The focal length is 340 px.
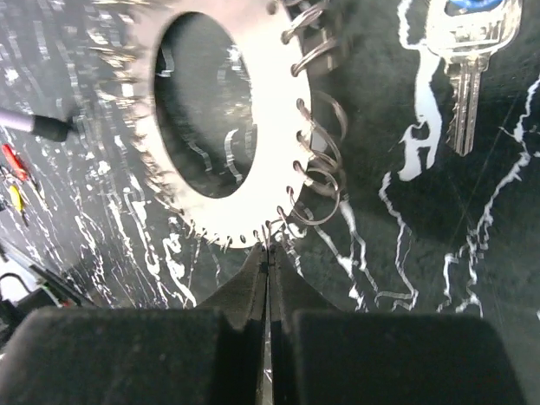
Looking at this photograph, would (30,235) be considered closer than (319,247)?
No

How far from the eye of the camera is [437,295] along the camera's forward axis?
155mm

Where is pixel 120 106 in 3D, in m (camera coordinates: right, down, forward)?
(-0.102, -0.066, 0.232)

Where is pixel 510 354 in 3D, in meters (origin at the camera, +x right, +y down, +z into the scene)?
(0.106, 0.067, 0.147)

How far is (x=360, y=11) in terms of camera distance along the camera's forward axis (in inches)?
4.61

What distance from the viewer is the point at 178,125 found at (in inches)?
8.06

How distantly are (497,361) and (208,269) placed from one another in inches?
9.97

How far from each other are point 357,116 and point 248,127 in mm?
60

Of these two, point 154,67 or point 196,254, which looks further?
point 196,254

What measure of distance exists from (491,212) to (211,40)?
14.0cm

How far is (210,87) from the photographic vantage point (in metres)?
0.18

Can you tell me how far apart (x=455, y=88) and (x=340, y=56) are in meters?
0.04

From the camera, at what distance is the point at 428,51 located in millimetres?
111

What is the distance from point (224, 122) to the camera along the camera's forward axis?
0.18 m

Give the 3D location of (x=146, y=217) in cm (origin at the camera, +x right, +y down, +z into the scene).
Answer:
(-10.6, 1.3, 29.1)

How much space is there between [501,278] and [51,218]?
0.51 m

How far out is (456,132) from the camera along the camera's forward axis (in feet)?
0.39

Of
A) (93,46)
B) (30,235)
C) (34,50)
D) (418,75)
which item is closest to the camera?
(418,75)

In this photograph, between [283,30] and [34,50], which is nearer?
[283,30]

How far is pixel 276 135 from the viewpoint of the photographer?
0.530 feet

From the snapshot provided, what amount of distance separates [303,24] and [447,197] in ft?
0.28

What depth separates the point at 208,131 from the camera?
193 mm

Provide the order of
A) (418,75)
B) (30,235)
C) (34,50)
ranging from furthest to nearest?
(30,235) > (34,50) > (418,75)
